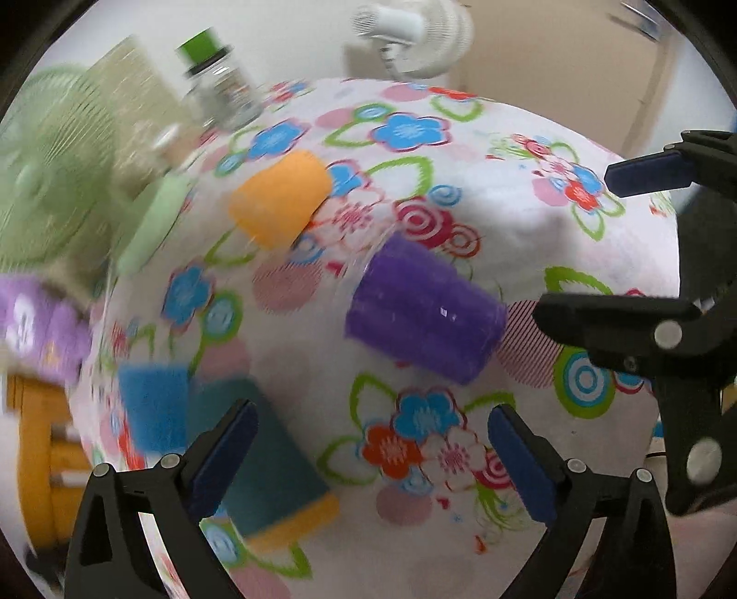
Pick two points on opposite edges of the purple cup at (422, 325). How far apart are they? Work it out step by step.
Real size ≈ 5.4 cm
Edge pixels: (406, 360), (451, 265)
Size in pixels = √((451 − 406)² + (360 − 265)²) = 105 px
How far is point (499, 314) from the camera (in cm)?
13.0
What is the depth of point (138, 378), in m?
0.151
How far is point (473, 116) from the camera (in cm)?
24.2
